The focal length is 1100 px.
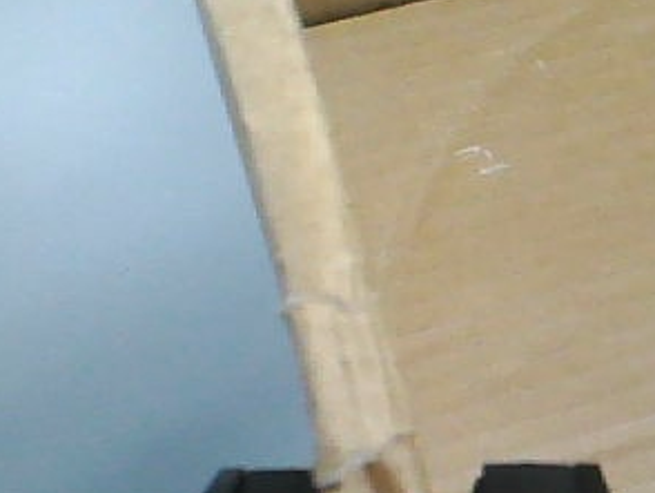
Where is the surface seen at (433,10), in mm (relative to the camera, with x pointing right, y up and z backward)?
(32, 72, -335)

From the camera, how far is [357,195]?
31.4cm

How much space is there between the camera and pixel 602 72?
0.328 meters

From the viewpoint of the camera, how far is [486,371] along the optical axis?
293mm

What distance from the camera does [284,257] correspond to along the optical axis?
0.094 meters

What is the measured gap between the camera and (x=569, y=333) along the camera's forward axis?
0.297 metres

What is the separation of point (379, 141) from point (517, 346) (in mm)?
72

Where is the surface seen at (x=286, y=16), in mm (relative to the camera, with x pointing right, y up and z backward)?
(-4, 20, -98)

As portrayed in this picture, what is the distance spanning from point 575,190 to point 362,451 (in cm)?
23.5

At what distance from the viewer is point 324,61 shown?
12.92 inches

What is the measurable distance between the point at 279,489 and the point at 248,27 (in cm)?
4.5

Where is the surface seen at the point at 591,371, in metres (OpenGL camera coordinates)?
(0.071, -0.034, -0.293)

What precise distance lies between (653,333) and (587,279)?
0.023 m

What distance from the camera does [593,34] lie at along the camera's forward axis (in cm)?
33.3

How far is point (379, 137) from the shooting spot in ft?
1.049

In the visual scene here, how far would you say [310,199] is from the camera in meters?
0.094

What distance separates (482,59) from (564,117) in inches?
1.21
